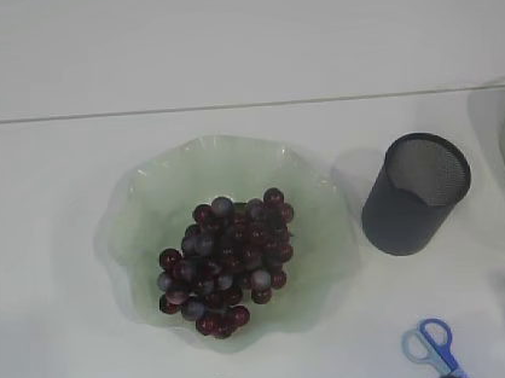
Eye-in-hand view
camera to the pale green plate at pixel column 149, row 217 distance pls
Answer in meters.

It's roughly 0.560 m from the lens.

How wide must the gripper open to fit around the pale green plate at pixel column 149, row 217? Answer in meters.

Approximately 0.216 m.

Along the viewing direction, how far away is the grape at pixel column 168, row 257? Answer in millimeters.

Around 489 mm.

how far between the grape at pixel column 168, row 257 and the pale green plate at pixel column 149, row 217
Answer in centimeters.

Around 8.8 cm.

